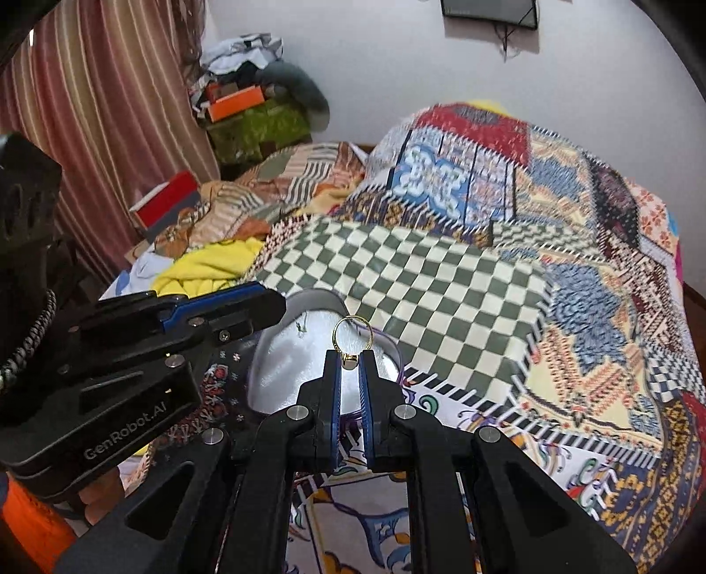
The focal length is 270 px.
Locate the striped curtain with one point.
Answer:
(88, 133)

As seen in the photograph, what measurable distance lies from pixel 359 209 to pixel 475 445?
0.359 metres

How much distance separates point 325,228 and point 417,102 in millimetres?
1221

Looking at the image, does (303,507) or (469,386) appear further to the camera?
(469,386)

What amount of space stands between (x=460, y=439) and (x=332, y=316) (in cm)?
13.7

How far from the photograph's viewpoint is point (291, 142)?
135.9 centimetres

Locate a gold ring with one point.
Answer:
(353, 338)

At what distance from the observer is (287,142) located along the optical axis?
4.370 ft

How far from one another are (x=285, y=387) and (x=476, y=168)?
1.498 feet

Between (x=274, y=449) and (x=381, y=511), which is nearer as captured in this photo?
(x=274, y=449)

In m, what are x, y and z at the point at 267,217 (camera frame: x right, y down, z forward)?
(-0.196, -0.190, 0.658)

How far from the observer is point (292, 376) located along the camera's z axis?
165 millimetres

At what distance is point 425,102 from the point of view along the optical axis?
40.70 inches

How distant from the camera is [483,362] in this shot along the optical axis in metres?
0.155

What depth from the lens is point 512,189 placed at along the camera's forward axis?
38.0cm

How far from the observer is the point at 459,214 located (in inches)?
14.84

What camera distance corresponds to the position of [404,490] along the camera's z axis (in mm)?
130

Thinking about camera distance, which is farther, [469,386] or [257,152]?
[257,152]

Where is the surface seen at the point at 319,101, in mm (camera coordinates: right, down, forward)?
(-137, -1044, 1231)
